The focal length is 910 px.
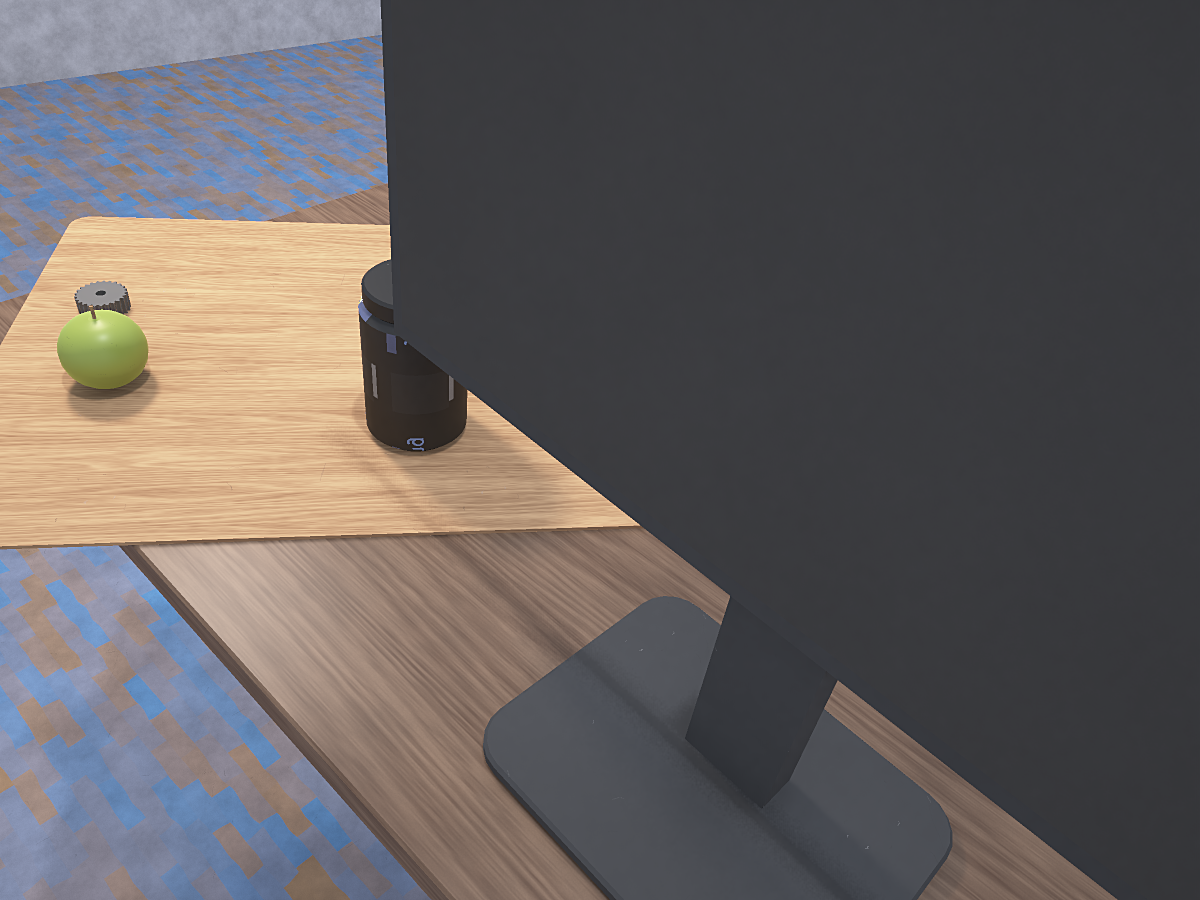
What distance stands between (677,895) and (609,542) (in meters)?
0.243

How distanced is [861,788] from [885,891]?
0.181 feet

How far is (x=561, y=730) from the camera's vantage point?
50.6 cm

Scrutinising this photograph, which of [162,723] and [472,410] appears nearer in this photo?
[472,410]

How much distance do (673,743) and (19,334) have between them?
603 mm

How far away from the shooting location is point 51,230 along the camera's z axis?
246.8cm

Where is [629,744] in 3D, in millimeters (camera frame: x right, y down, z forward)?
(16, 163, 504)

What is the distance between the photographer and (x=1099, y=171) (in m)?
0.235

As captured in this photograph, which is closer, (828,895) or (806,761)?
(828,895)

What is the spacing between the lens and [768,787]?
18.59 inches

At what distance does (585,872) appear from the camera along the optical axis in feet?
1.497

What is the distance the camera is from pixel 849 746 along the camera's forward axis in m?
0.519

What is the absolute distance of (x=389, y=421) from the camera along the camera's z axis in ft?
2.135

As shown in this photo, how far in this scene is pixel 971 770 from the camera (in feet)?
1.157

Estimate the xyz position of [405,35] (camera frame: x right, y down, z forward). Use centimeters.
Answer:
(-8.9, -18.9, 41.6)

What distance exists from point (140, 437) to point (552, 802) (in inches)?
15.79

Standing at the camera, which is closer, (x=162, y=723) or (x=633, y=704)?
(x=633, y=704)
